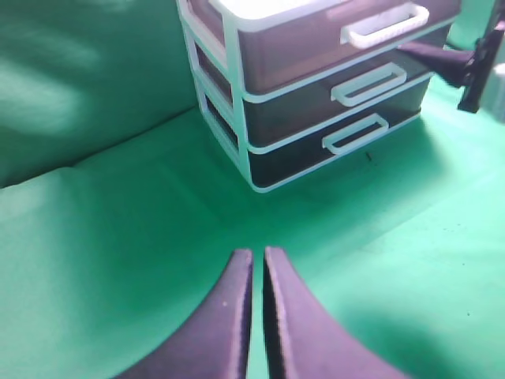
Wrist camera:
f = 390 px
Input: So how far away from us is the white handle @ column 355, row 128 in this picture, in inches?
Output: about 23.0 inches
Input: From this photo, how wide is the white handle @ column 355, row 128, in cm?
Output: about 3.6 centimeters
